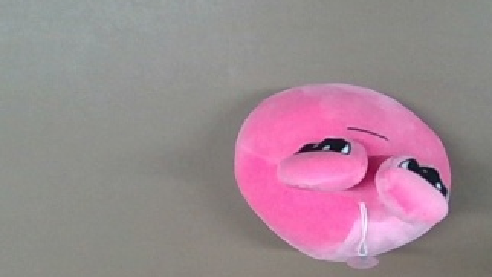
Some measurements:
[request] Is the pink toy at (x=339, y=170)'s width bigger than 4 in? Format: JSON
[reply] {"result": true}
